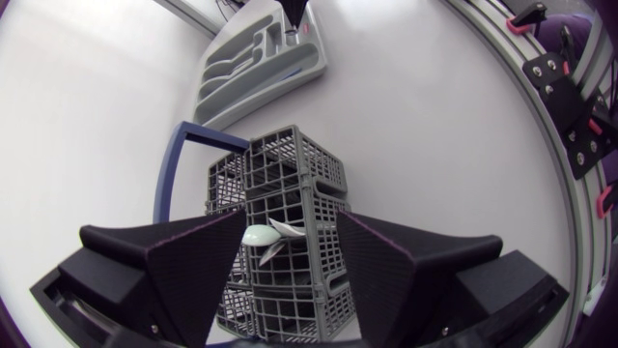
Tell me how much more distant pixel column 143, row 130 is than pixel column 335, row 265. (in cm) No need to be exact. Answer: 43 cm
Has pixel column 293, row 146 got more than 48 cm of space between it and the camera? Answer: no
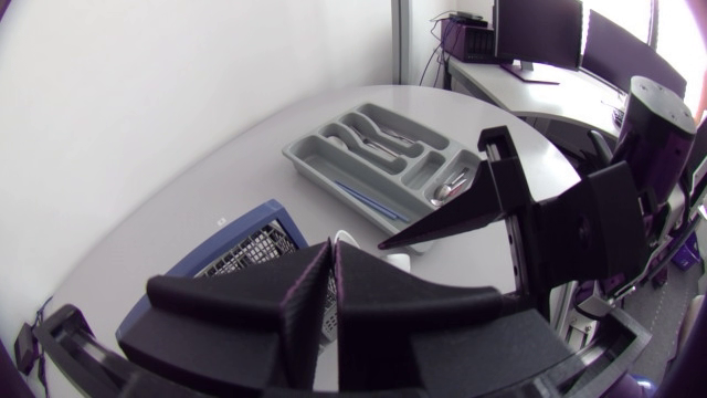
Tell me how much more distant pixel column 161, row 199 is than pixel column 530, row 299. (in cm) No need to be exact. Answer: 44 cm
Has pixel column 189, row 27 got more than 20 cm of space between it and the camera? Answer: yes
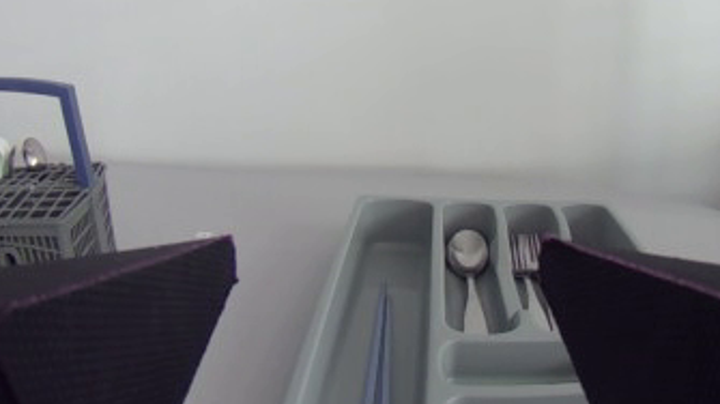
Tell me how much more distant pixel column 493, row 102 is than pixel column 566, row 398. (in cm) No need to be exact. Answer: 51 cm
Has pixel column 147, row 24 got more than 140 cm of space between it and the camera? Answer: no
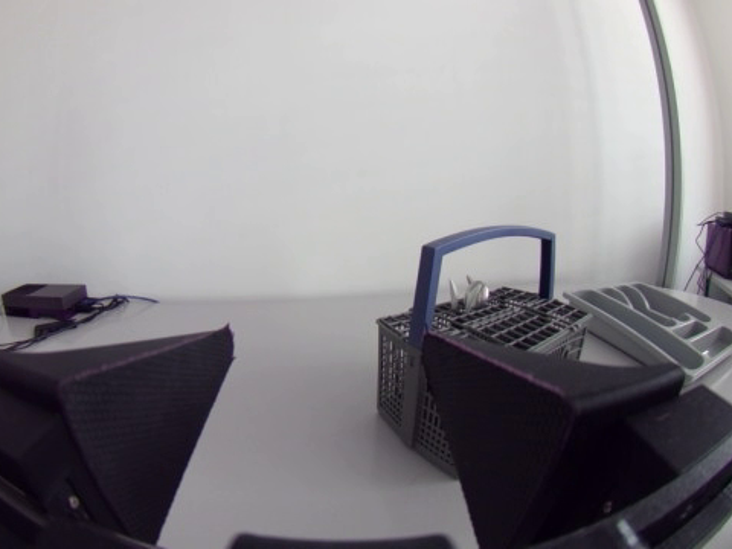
Tell me how much more distant pixel column 606, row 119 is than pixel column 163, row 40. (in cm) No need to be exact. Answer: 30 cm
Has pixel column 496, row 87 got more than 34 cm of space between it and the camera? Answer: yes
